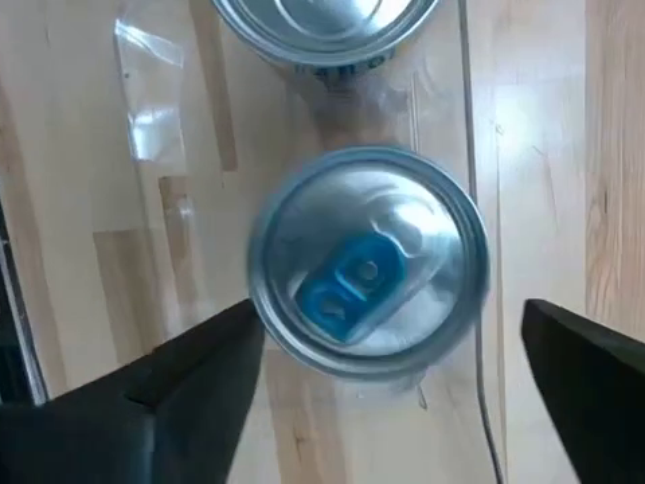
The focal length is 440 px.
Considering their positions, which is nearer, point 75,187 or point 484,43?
point 484,43

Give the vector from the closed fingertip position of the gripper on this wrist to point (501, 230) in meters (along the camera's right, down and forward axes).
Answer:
(0.074, -0.025, 0.110)

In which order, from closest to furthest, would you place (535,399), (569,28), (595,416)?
(595,416) < (569,28) < (535,399)

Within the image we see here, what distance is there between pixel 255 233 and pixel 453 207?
4.0 cm

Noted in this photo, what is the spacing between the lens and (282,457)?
0.835ft

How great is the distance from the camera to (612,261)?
21.3 cm

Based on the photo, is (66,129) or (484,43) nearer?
(484,43)

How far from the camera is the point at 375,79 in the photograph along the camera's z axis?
213 mm

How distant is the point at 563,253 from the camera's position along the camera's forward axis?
0.216 meters

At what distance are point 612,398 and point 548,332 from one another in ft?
0.066

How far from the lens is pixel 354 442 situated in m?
0.248

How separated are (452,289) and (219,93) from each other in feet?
0.582

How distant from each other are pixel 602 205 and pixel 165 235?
22.6cm

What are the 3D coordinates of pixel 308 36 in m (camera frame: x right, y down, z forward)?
(-0.002, -0.038, 0.082)

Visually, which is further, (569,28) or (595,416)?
(569,28)

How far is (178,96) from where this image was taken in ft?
0.743

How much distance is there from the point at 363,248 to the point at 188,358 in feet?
0.124

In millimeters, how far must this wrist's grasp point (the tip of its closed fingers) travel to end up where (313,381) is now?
150

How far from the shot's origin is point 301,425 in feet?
0.819

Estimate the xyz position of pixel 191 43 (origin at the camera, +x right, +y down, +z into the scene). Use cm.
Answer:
(-6.5, -9.8, 22.1)

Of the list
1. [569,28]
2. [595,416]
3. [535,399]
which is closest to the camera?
[595,416]

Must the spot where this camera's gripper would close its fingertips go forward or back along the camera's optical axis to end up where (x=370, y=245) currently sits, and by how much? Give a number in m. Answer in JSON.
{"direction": "back", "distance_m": 0.021}

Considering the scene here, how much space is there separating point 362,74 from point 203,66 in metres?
0.079

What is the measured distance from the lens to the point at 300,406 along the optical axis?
24.8 cm

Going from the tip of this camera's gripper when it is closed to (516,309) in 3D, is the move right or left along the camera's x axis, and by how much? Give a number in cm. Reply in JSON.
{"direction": "right", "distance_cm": 8.5}

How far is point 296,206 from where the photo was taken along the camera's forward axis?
0.088 m

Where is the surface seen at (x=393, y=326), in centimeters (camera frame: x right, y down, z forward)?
(1.5, 1.8, 9.1)
